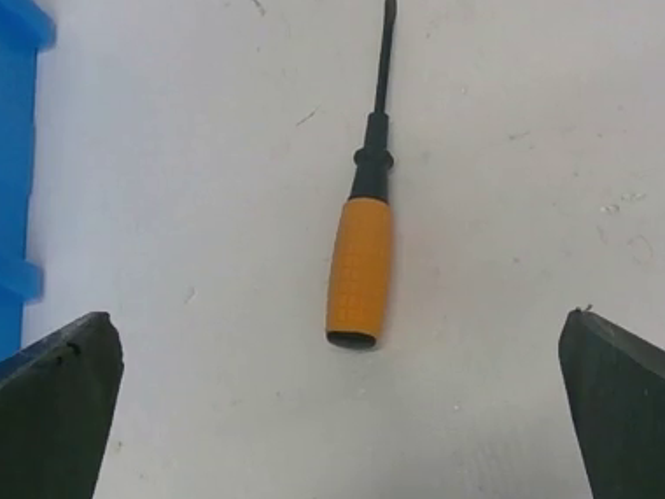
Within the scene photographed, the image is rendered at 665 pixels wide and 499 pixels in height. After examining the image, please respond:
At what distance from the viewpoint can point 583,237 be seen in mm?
274

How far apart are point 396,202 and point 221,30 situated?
12.8cm

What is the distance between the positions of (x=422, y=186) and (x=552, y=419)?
0.333 feet

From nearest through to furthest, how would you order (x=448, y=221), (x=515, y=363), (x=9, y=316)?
(x=515, y=363) → (x=448, y=221) → (x=9, y=316)

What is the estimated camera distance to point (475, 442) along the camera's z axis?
10.24 inches

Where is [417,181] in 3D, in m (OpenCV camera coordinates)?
(0.034, -0.027, 0.301)

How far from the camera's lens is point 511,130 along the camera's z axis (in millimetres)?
297

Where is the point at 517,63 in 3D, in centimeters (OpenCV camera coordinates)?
(7.6, -7.6, 30.6)

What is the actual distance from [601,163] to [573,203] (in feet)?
0.063

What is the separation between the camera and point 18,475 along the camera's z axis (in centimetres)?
10.5

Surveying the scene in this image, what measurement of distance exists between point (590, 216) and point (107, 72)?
0.775 feet

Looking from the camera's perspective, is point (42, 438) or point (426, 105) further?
point (426, 105)

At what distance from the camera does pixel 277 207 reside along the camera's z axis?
31.5 centimetres

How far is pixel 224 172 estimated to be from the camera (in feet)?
1.077

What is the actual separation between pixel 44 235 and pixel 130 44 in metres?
0.102

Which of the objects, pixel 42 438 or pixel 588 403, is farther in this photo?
pixel 588 403

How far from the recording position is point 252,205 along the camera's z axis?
0.319 m

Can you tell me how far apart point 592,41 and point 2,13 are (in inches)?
10.73

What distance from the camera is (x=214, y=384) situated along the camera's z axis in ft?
0.970

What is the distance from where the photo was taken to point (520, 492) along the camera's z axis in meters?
0.250

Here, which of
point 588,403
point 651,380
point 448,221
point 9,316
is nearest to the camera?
point 651,380

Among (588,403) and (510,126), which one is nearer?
(588,403)

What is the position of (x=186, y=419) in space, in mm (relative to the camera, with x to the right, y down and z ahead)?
(-56, 65, 294)
